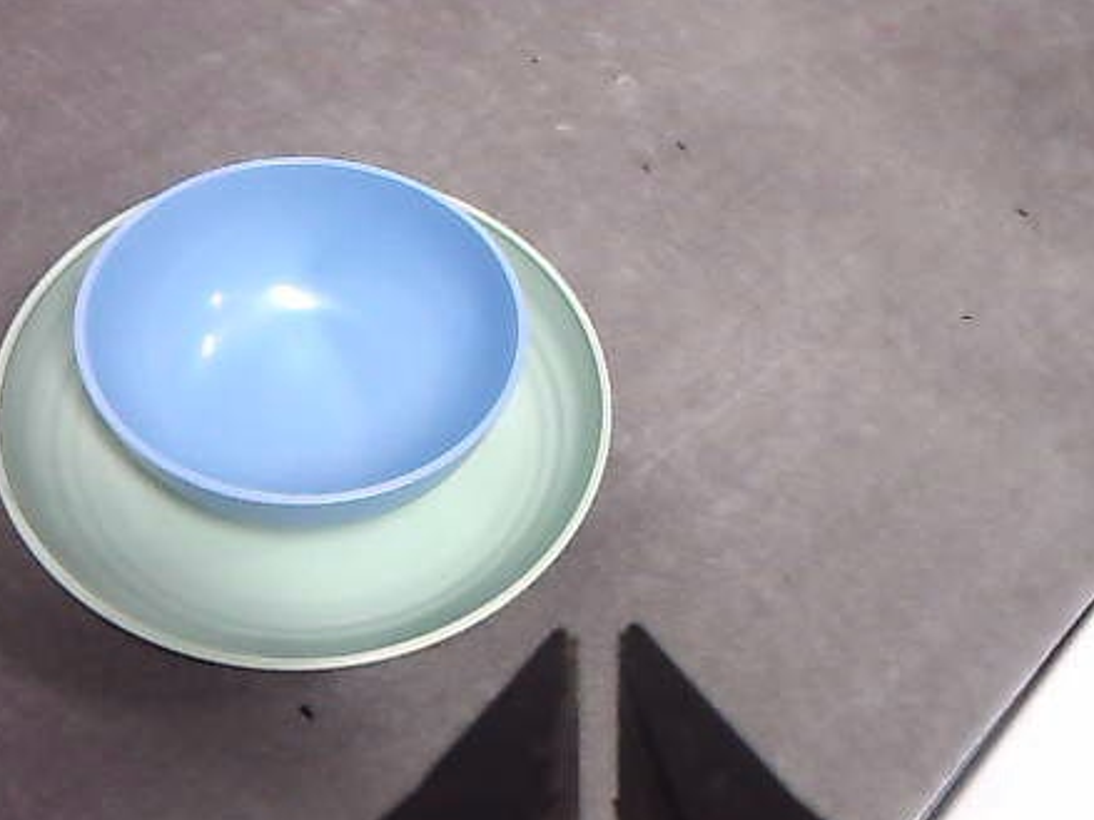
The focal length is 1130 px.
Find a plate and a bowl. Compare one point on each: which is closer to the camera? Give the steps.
Plate: pixel (218, 589), depth ≈ 33.4 cm
Bowl: pixel (300, 325), depth ≈ 39.5 cm
Comparison: 33.4 < 39.5
Answer: plate
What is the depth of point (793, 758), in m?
0.366
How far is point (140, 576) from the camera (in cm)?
32.7
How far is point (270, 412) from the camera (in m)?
0.378
